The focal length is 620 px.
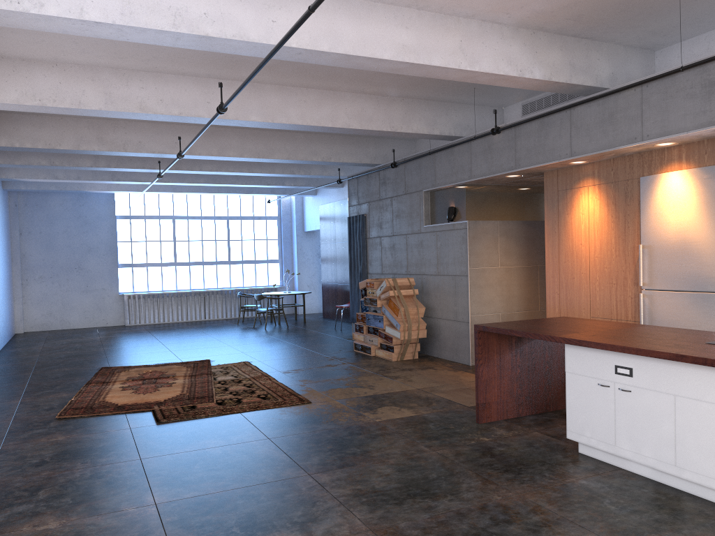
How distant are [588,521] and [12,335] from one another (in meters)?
15.0

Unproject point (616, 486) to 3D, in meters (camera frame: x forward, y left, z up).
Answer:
(4.29, -1.61, -1.42)

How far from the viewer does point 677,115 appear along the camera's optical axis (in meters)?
5.86

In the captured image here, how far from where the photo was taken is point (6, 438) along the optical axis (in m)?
5.94

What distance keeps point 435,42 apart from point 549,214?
3.16 metres

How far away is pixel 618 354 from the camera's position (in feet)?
14.9

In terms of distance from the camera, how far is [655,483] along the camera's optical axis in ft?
14.2

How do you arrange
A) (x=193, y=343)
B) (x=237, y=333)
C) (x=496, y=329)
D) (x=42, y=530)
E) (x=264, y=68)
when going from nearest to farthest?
(x=42, y=530)
(x=496, y=329)
(x=264, y=68)
(x=193, y=343)
(x=237, y=333)

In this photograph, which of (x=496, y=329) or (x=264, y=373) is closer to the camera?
(x=496, y=329)

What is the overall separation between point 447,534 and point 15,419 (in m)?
5.31

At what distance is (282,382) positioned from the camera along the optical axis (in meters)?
8.32

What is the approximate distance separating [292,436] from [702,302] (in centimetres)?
424

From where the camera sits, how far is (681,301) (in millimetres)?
6391

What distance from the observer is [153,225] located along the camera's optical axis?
17.3 meters

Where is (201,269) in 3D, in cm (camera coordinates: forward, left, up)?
(1789, 528, 36)

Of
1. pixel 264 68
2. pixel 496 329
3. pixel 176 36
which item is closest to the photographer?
pixel 176 36

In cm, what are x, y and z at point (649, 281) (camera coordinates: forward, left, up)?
(676, -291, 0)

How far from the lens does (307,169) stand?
13.3m

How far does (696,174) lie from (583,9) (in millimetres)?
1977

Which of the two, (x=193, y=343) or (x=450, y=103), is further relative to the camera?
(x=193, y=343)

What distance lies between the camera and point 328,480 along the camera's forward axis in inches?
180

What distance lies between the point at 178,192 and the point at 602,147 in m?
12.1

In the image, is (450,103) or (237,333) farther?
(237,333)
